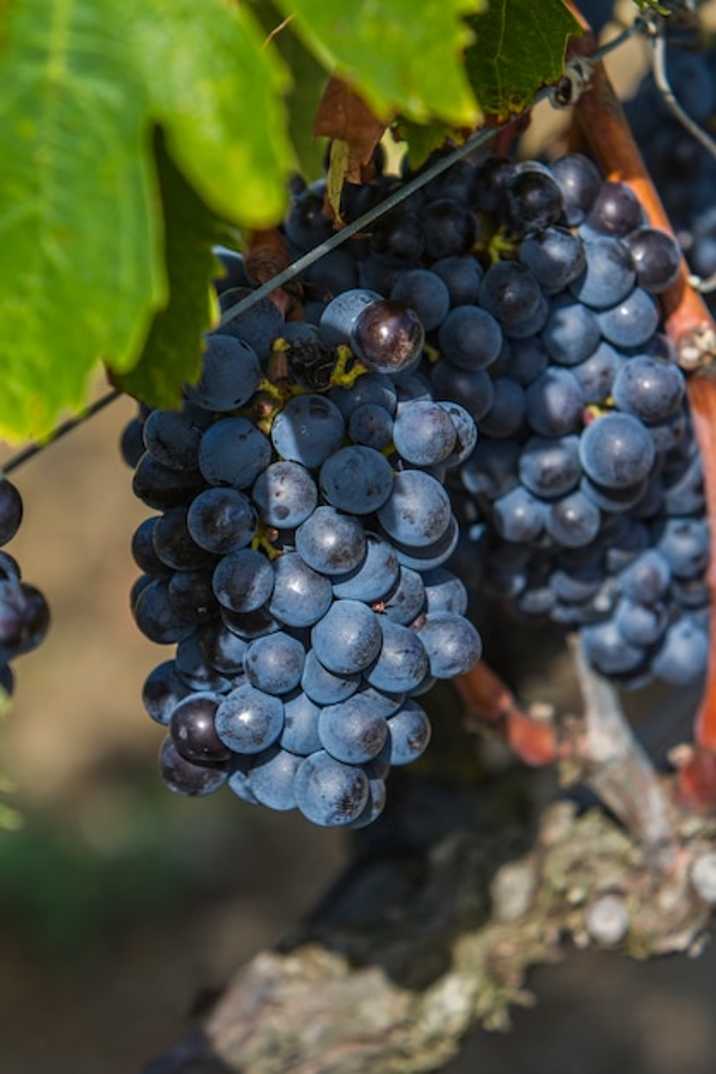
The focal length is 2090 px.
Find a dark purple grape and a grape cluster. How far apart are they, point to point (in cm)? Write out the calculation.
Dark purple grape: at (387, 337), depth ≈ 40.9 cm
Grape cluster: at (299, 561), depth ≈ 41.5 cm
Gap in the image plane ≈ 4.7 cm
Depth gap = 41.5 - 40.9 = 0.6 cm
Straight-line distance = sqrt(gap in the image plane^2 + depth gap^2) = sqrt(4.7^2 + 0.6^2) = 4.7 cm
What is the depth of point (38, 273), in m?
0.338
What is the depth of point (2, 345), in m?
0.342
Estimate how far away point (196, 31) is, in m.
0.337
